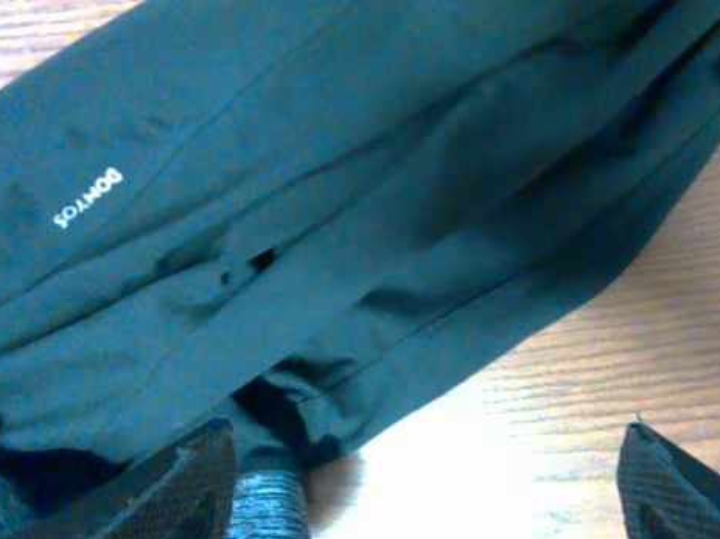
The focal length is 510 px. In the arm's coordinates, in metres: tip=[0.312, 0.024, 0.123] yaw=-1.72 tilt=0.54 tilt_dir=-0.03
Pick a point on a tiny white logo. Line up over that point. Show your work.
Tiny white logo: at (112, 177)
Spot straight below the gripper: (449, 386)
Offset right in the image ≈ -0.161 m
Offset up in the image ≈ 0.096 m
Image right, in the arm's axes = (cos(yaw), sin(yaw)) = (cos(-1.72), sin(-1.72)) = (-0.149, -0.989)
Image up, in the arm's axes = (-sin(yaw), cos(yaw)) = (0.989, -0.149)
Move = offset right × image right + offset up × image up = -0.161 × (-0.149, -0.989) + 0.096 × (0.989, -0.149) = (0.119, 0.145) m
Target = tip + move = (0.312, 0.024) + (0.119, 0.145) = (0.431, 0.169) m
Length of the move = √(0.119² + 0.145²) = 0.188 m
Lined up before the move (within 0.02 m)? 0.188 ≥ 0.02, so no
